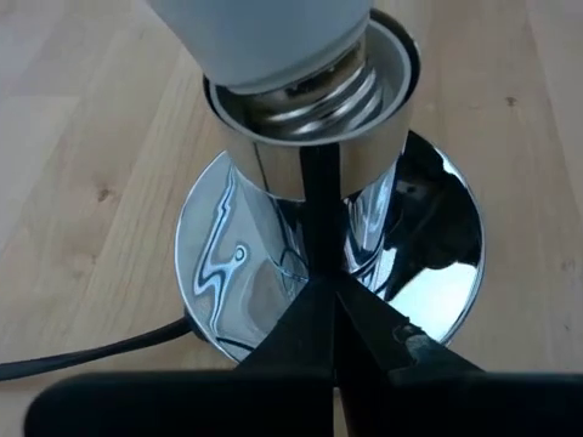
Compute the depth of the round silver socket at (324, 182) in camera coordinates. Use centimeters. 8.2 cm
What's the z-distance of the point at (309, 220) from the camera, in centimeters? 9.3 cm
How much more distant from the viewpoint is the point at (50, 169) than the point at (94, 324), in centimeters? 3.8 cm
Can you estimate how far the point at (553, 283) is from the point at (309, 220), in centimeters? 8.9 cm
